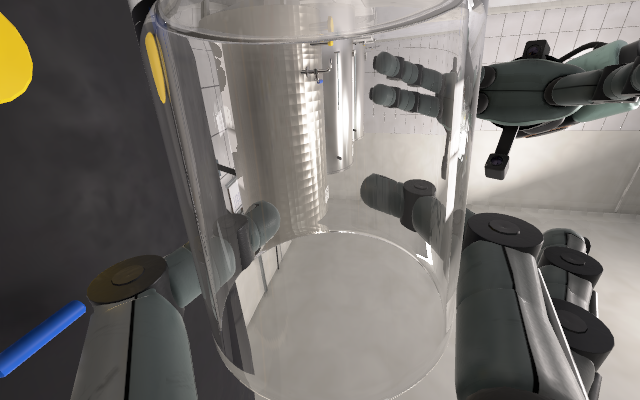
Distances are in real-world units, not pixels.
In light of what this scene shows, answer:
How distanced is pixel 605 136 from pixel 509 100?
534.7 centimetres

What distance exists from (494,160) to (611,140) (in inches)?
212.16

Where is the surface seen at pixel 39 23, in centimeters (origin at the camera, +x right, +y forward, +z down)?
(-23.2, 21.7, -14.6)

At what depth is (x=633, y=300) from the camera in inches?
106.01

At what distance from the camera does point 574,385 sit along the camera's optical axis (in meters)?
0.039

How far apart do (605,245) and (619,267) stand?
48.0cm

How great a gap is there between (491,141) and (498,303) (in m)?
4.981

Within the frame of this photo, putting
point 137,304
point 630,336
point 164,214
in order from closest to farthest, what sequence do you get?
1. point 137,304
2. point 164,214
3. point 630,336

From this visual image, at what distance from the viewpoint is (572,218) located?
13.447ft

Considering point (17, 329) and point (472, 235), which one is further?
point (17, 329)

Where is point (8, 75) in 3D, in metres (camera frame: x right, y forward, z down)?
(-0.176, 0.148, -0.070)

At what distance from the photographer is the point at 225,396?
53.4cm

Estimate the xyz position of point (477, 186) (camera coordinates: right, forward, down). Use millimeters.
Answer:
(2706, 4500, -232)

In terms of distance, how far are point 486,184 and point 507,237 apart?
519.7cm

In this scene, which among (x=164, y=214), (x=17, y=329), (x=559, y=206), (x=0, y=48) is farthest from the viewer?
(x=559, y=206)

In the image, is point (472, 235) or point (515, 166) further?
point (515, 166)

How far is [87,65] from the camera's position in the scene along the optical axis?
0.254 meters

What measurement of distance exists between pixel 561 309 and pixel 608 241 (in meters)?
5.215

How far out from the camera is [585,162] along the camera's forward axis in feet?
12.997

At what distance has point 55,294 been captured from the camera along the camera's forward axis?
249 millimetres

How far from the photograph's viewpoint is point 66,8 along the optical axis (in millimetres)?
235

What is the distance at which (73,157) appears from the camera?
248 mm

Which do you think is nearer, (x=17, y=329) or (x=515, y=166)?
(x=17, y=329)
